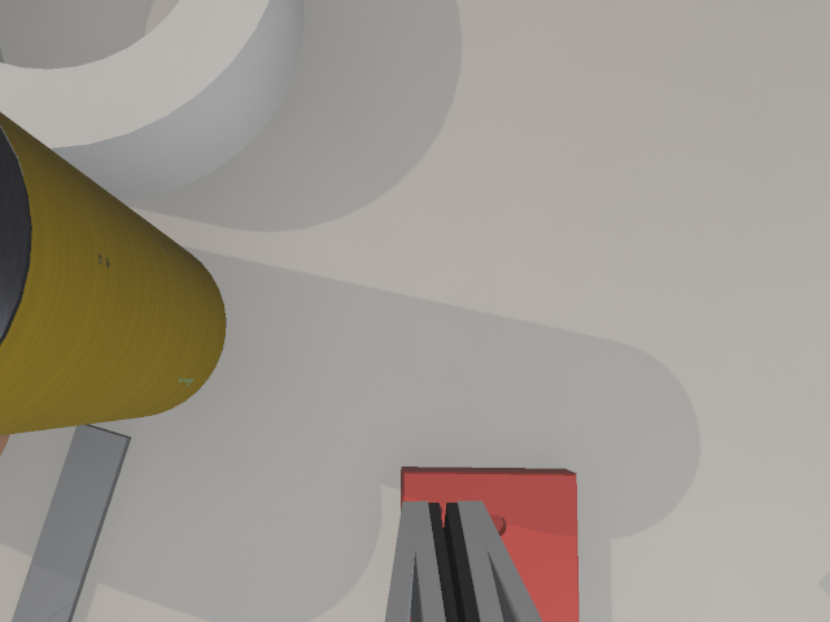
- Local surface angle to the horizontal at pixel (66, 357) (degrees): 90
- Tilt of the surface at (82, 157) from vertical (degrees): 0
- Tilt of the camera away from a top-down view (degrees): 7
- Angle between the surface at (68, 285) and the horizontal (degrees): 90
